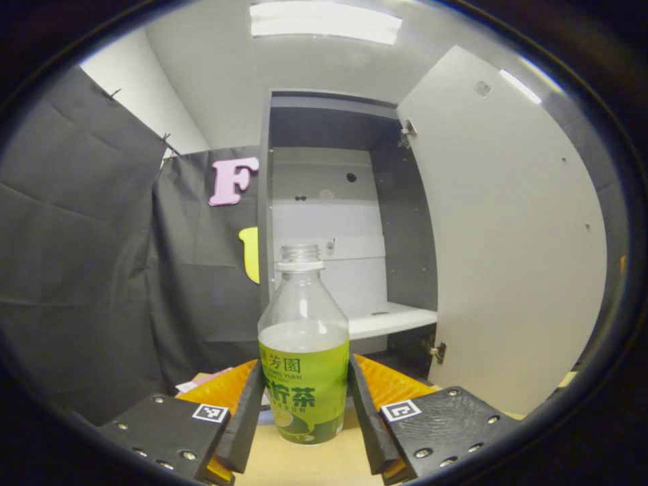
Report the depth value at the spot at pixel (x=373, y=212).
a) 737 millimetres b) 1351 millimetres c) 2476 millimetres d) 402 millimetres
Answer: a)
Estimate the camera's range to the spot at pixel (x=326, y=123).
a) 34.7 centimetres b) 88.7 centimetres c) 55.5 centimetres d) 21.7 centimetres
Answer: c)
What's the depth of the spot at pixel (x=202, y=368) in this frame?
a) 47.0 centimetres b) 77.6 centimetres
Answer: b)
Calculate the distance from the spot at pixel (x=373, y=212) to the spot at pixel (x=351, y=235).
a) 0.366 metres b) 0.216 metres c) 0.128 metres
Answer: c)
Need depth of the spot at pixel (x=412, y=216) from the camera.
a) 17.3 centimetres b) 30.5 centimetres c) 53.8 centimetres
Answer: c)
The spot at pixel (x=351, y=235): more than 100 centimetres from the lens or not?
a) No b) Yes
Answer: a)
